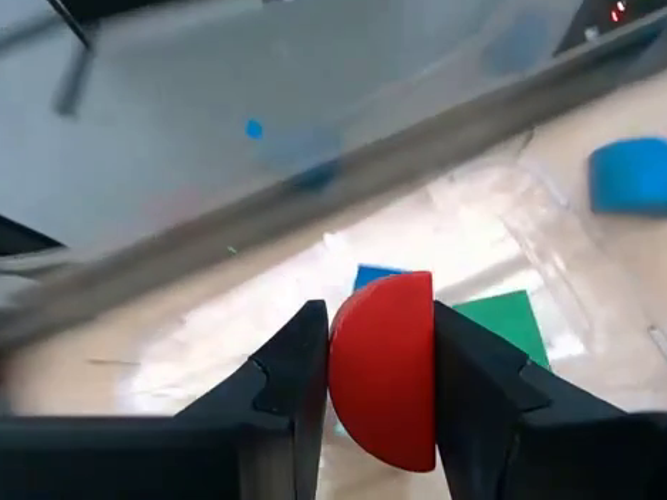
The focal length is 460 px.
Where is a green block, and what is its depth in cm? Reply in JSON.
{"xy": [502, 311], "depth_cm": 18.4}
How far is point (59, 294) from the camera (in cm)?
20.7
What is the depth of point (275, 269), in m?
0.221
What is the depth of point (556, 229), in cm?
21.3
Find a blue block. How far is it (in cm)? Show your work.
Position in the image: (636, 175)
Endpoints: (638, 138), (638, 215)
Size in pixels = 215 - 138 = 77 px
Physical size ≈ 3.4 cm
Distance from the camera = focal length · physical size / size in pixels = 460 · 3.4 / 77 = 20.3 cm
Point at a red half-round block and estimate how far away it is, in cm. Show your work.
Position in the image: (383, 337)
Endpoints: (380, 280), (382, 459)
Size in pixels = √((382 - 380)² + (459 - 280)²) = 179 px
Physical size ≈ 3.4 cm
Distance from the camera = focal length · physical size / size in pixels = 460 · 3.4 / 179 = 8.7 cm
